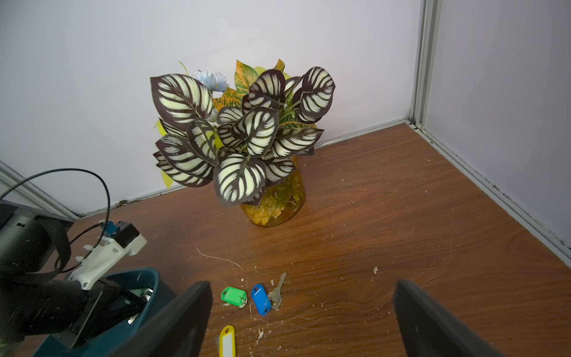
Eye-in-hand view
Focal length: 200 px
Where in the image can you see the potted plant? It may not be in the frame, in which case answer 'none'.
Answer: x=247, y=139
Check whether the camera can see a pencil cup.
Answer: No
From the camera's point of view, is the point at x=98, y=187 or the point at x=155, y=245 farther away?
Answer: The point at x=98, y=187
